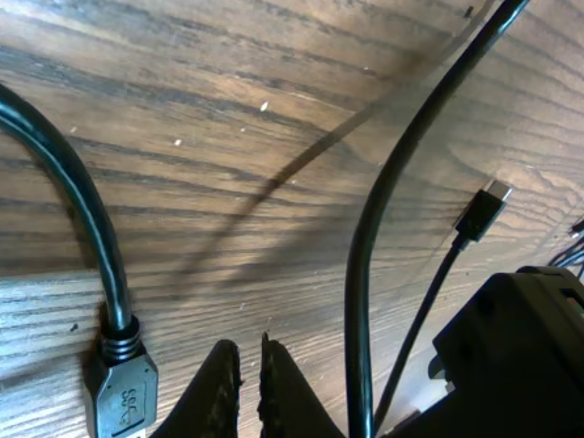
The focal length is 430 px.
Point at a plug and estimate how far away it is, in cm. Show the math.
Location: (119, 373)
Endpoints: (84, 381), (157, 381)
Size in pixels = 157 − 84 = 73 px
Physical size ≈ 1.7 cm
Depth = focal length × physical size ÷ size in pixels = 430 × 1.7 ÷ 73 = 10.0 cm
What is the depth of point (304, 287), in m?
0.146
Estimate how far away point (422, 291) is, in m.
0.241
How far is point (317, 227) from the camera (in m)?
0.126
